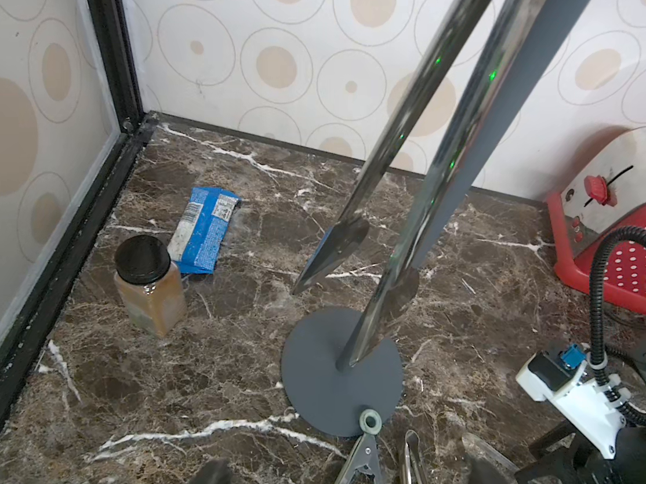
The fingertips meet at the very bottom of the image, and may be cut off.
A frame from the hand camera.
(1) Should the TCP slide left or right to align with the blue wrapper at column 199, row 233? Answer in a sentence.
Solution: From the hand's current position, the blue wrapper at column 199, row 233 is to the left.
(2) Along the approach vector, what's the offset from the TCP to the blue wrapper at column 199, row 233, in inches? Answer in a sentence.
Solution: For the fingertips to be even with the blue wrapper at column 199, row 233, the arm must advance 14.7 inches.
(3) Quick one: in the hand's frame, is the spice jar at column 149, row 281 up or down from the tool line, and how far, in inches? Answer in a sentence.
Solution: The up/down offset of the spice jar at column 149, row 281 from the tool axis, in the gripper's frame, is 3.1 inches down.
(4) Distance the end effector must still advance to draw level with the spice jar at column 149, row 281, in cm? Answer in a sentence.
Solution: The gripper's remaining advance to be level with the spice jar at column 149, row 281 is 23.0 centimetres.
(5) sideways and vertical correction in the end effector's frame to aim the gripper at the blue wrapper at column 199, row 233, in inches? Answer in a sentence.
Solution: To line the gripper up with the blue wrapper at column 199, row 233 in its own frame, it should move 7.1 inches left and 3.9 inches down.
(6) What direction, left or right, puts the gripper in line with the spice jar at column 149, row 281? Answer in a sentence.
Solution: In the photo, the spice jar at column 149, row 281 is found to the left of the gripper.
